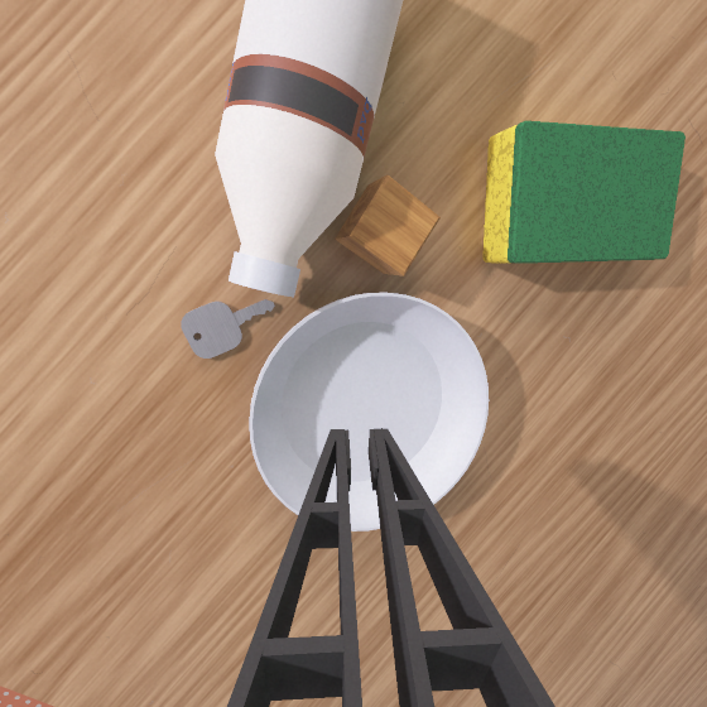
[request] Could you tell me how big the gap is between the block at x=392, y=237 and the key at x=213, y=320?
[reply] Approximately 47 mm.
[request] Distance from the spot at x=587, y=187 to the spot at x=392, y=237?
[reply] Approximately 115 mm.
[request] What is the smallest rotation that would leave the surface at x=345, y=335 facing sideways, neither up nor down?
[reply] Approximately 90 deg.
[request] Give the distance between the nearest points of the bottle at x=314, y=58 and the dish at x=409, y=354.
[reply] Approximately 13 mm.
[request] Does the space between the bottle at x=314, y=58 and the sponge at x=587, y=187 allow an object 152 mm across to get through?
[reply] No.
